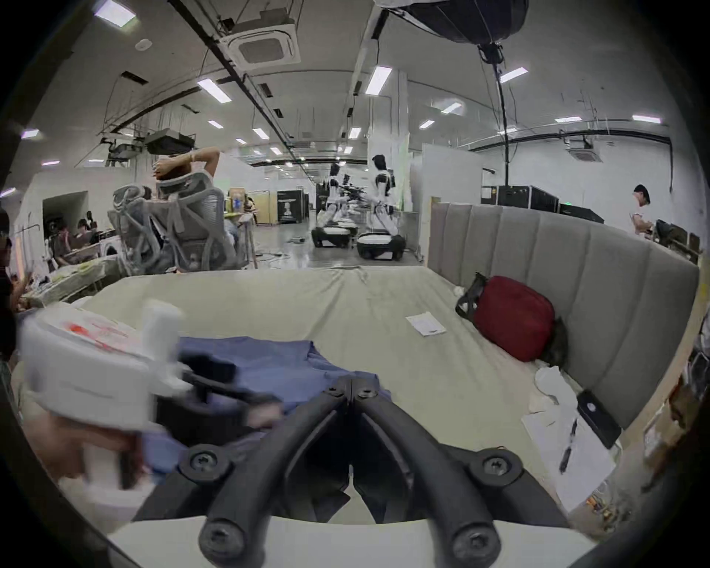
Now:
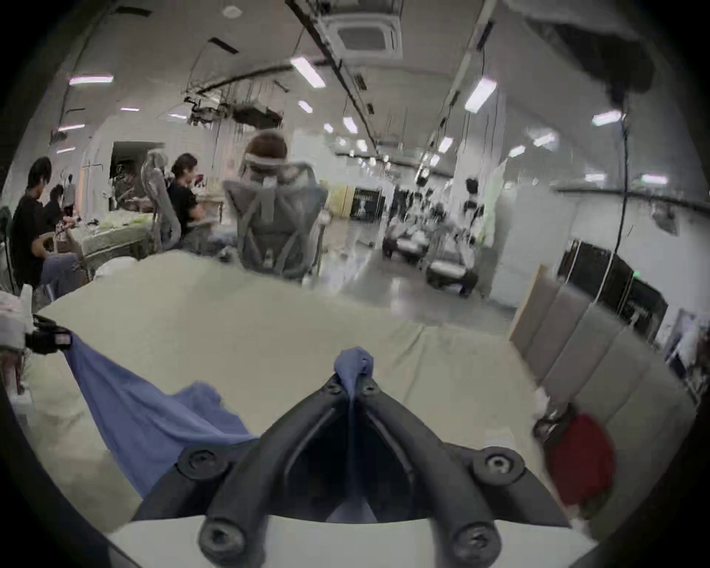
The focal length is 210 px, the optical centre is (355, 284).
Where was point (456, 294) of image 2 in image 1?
[389, 259]
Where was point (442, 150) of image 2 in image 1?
[352, 138]
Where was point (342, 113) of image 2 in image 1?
[252, 124]
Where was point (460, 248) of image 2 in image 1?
[382, 219]
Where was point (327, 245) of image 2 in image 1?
[259, 249]
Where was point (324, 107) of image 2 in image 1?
[234, 122]
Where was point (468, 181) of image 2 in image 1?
[376, 157]
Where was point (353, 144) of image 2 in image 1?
[267, 151]
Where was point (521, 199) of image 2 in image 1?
[427, 160]
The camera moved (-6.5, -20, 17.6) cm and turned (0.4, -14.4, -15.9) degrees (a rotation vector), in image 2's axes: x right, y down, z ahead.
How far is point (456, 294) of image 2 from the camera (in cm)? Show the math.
Same point in image 1: (389, 259)
Lens distortion: too large to triangulate
Depth ≈ 263.5 cm
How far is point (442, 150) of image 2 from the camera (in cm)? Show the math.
Same point in image 1: (352, 138)
Lens distortion: too large to triangulate
Depth ≈ 553.0 cm
